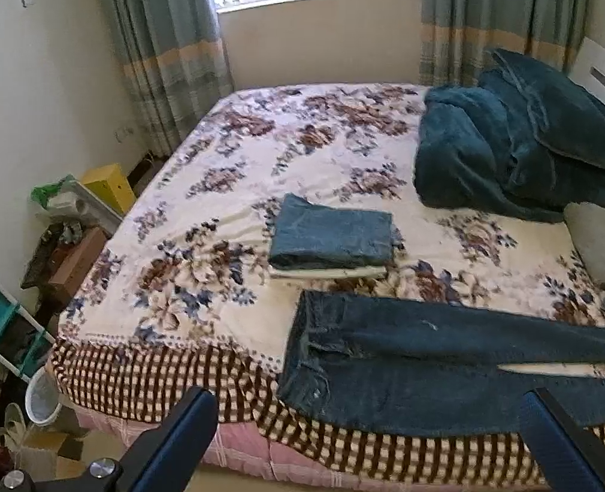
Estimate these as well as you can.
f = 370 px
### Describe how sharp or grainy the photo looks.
The photo looks a little soft and grainy, though the main things in it are still easy to make out.

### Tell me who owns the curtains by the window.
I can't tell who owns the curtains from a photo.

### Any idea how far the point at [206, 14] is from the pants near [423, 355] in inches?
72.7

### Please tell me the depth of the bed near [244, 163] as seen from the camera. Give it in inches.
47.3

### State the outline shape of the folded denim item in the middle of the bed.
It is roughly rectangular.

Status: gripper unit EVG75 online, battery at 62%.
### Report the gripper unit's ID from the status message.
EVG75

